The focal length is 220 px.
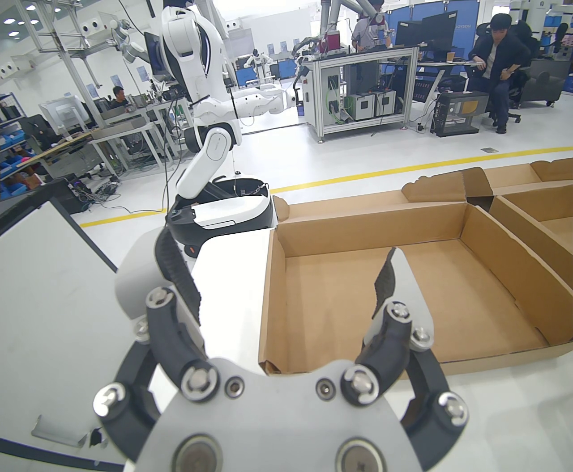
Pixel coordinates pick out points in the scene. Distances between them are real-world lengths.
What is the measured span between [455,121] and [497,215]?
293.5 centimetres

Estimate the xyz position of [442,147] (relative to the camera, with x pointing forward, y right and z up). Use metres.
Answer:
(2.195, 1.748, 0.981)

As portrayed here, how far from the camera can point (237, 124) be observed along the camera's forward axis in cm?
119.1

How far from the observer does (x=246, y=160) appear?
2758 mm

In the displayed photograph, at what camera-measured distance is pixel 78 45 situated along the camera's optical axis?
8.796 feet

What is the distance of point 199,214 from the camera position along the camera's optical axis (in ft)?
4.318

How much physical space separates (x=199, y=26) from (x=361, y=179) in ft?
5.300

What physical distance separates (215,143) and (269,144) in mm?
2065

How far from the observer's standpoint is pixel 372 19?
2.306 meters

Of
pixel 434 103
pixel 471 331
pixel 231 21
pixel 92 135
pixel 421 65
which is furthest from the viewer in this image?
pixel 231 21

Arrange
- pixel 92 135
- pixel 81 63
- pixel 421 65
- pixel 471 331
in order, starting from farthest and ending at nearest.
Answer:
pixel 81 63, pixel 92 135, pixel 421 65, pixel 471 331

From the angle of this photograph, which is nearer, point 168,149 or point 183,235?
point 183,235

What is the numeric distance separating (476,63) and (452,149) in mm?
1240

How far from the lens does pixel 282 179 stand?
221.5 centimetres

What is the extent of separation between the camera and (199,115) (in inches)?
37.92

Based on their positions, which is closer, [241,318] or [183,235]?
[241,318]

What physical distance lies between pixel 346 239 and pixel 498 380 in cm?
24.7

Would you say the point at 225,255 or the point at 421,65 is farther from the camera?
the point at 421,65

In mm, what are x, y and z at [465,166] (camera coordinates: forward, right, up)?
(1862, 1699, 659)

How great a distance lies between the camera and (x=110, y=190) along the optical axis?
9.233 ft

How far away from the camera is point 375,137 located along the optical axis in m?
2.617

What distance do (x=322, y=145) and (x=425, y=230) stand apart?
2652mm

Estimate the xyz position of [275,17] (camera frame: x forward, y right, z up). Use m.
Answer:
(3.960, -0.086, 4.383)
